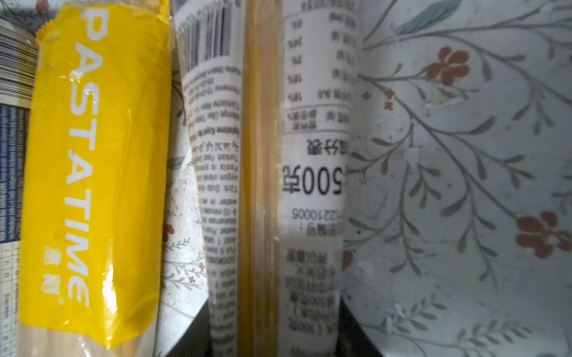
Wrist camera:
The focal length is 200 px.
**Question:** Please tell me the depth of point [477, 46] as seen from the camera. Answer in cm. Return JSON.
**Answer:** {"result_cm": 8.5}

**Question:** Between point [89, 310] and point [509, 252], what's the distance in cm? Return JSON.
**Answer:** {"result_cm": 19.0}

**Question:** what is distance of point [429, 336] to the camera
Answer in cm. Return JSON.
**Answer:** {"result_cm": 9.2}

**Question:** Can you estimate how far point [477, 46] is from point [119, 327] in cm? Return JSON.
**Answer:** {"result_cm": 20.0}

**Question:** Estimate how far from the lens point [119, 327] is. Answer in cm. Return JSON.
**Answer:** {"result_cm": 9.5}

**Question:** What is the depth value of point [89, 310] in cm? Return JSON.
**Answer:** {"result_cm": 9.5}

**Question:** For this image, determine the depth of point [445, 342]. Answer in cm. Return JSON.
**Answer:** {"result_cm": 9.0}

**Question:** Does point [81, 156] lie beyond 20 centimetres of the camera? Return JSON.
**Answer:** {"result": false}

